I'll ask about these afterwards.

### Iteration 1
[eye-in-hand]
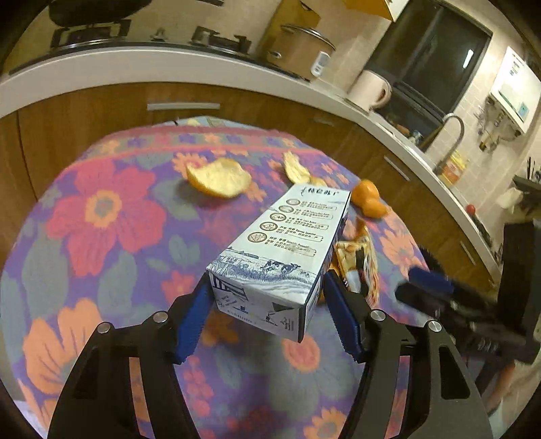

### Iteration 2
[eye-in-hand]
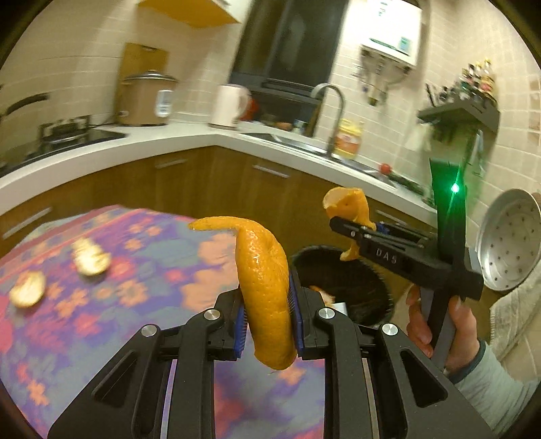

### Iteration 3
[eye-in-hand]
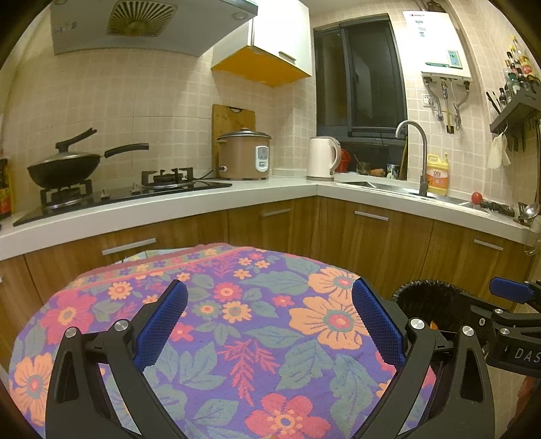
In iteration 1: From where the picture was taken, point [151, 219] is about 16 centimetres away.
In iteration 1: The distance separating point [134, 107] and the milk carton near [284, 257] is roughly 33 centimetres.
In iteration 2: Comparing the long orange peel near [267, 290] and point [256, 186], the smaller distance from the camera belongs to the long orange peel near [267, 290].
